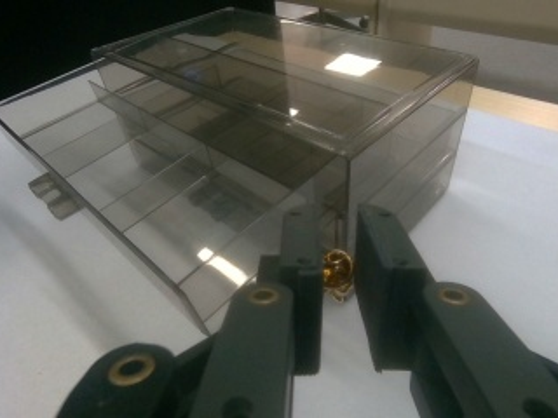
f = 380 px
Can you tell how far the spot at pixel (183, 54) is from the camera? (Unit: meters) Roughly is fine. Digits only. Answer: 0.26
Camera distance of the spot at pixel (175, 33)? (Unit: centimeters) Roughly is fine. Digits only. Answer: 31
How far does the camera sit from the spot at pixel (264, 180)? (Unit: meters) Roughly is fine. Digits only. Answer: 0.21
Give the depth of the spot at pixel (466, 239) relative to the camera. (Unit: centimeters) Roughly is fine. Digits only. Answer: 25
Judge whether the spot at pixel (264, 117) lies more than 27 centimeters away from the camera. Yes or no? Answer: No.
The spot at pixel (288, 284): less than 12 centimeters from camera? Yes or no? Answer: Yes.
